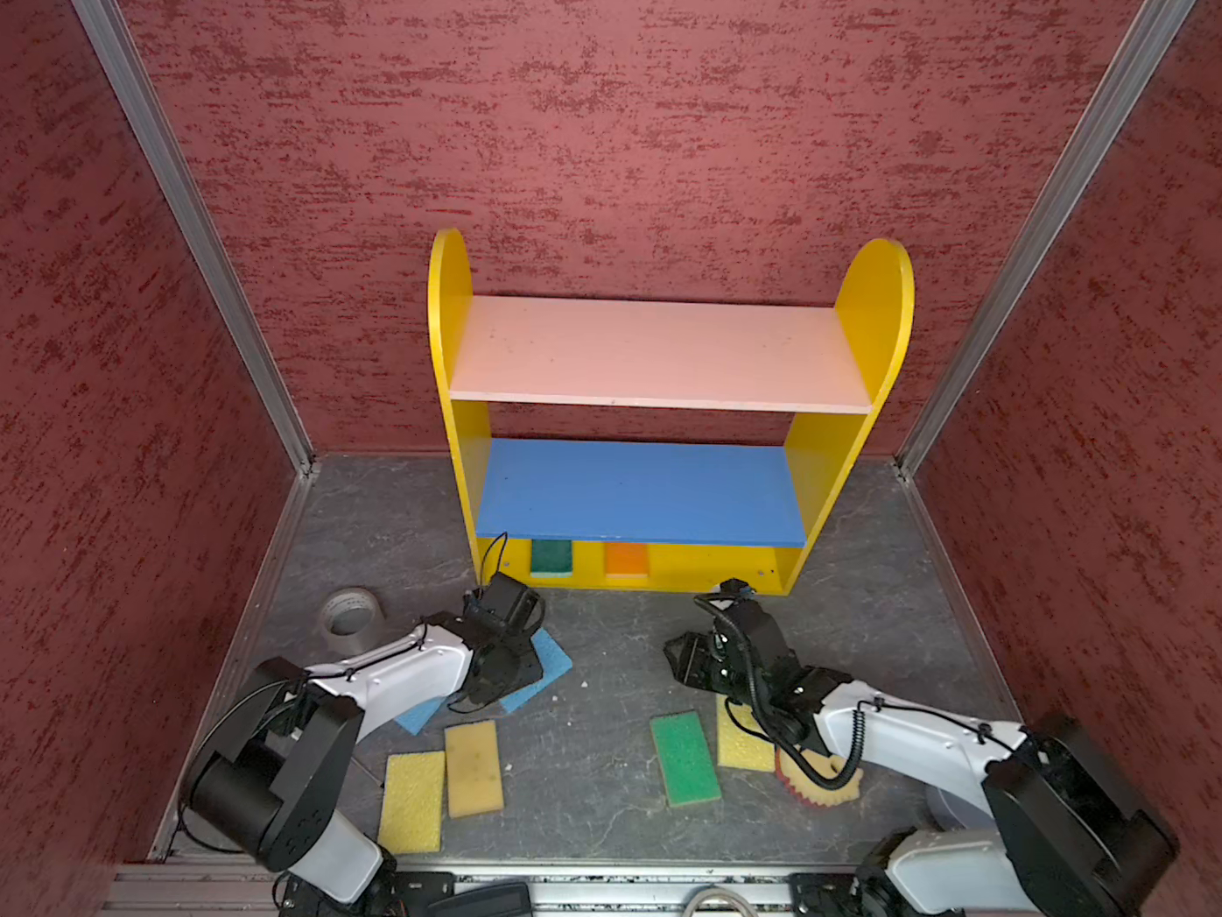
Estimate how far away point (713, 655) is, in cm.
79.3
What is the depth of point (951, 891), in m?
0.584
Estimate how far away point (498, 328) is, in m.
0.816
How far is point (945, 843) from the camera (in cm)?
59.0
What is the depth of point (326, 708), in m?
0.464
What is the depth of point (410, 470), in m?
1.221
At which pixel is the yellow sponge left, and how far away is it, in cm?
(412, 822), 80.3 cm
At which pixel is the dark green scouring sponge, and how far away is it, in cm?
(551, 559), 105.6 cm
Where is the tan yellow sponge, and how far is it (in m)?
(472, 751), 0.858 m
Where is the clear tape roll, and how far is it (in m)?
(347, 612), 1.011 m
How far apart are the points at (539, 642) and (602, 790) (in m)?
0.231
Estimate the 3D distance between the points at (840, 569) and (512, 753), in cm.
62.2
